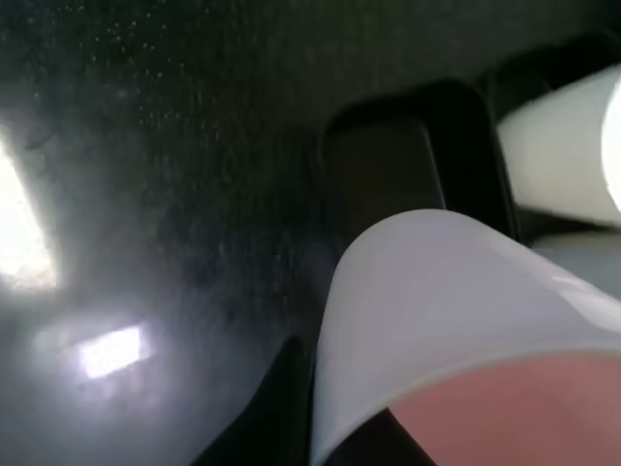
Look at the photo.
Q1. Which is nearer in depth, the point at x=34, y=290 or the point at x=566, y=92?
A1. point at x=34, y=290

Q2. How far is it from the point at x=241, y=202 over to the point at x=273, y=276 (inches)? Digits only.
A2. 1.6

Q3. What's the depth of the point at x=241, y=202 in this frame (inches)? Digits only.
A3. 8.5

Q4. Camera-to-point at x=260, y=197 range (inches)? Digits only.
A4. 8.6

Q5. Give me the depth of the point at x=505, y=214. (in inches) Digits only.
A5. 8.5

